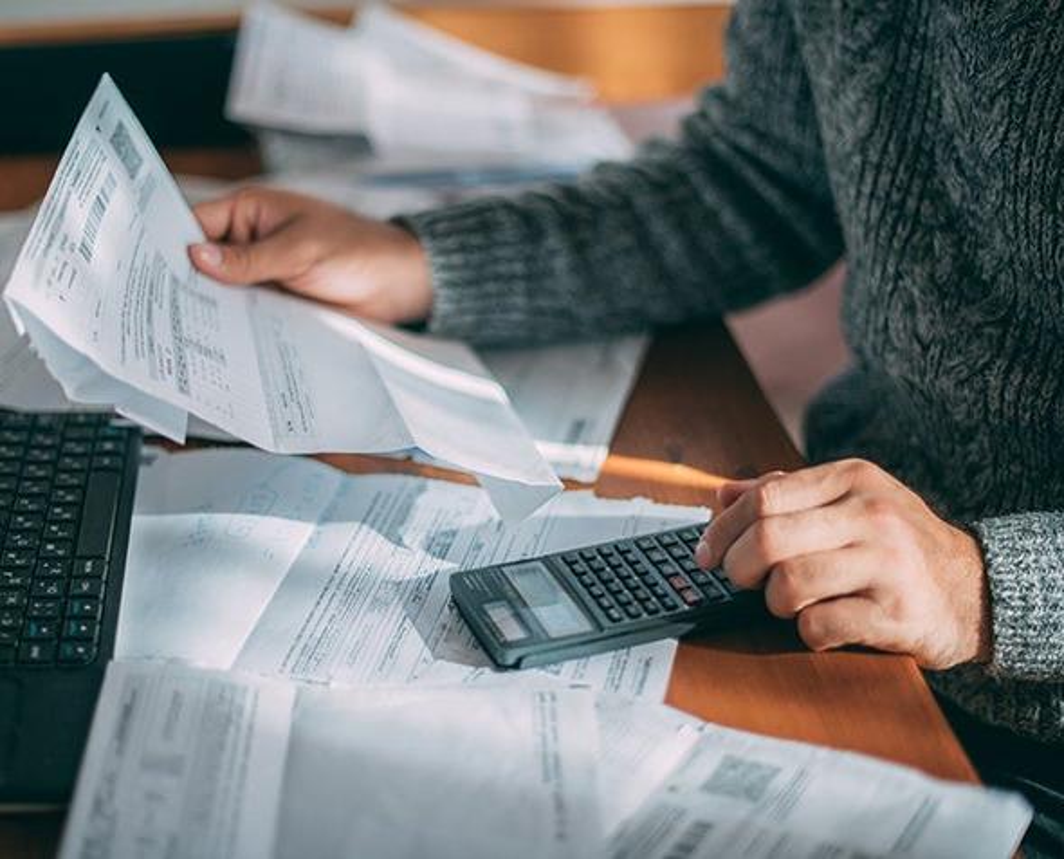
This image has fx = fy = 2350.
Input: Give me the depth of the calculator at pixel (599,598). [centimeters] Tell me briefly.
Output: Estimated at 106.9 centimeters.
